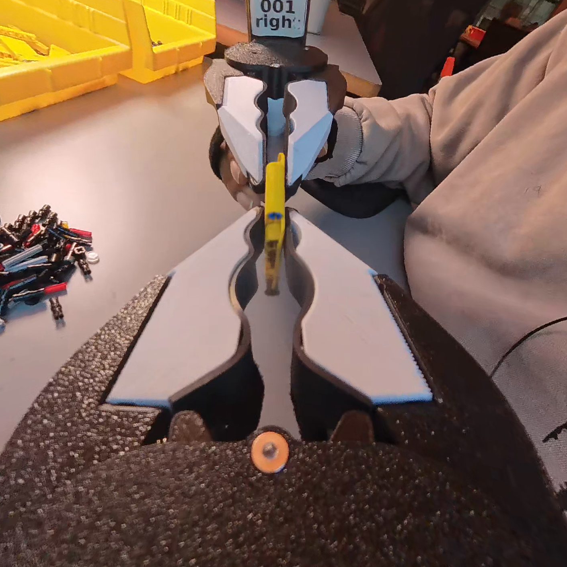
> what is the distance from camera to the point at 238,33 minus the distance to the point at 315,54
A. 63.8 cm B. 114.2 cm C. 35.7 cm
C
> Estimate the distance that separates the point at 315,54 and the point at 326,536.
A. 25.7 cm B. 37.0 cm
A
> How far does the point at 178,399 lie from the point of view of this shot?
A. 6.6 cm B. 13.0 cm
A
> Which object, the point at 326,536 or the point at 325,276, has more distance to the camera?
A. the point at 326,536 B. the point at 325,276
B
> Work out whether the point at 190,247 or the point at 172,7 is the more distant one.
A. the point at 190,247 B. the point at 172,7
B
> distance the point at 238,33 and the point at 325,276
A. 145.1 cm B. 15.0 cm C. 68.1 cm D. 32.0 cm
C
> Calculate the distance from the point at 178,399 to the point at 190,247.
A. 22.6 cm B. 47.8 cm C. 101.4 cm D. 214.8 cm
A
